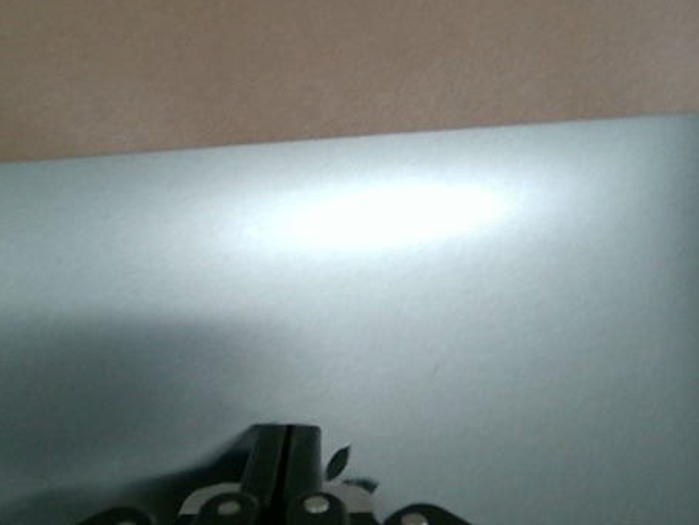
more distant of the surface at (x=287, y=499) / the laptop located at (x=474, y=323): the laptop located at (x=474, y=323)
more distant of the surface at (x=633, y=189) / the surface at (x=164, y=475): the surface at (x=633, y=189)
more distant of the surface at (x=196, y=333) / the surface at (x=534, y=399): the surface at (x=534, y=399)
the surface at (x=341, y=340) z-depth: 17.0 cm
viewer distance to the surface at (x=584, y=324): 19.1 cm
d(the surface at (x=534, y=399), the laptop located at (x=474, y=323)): 3.1 cm
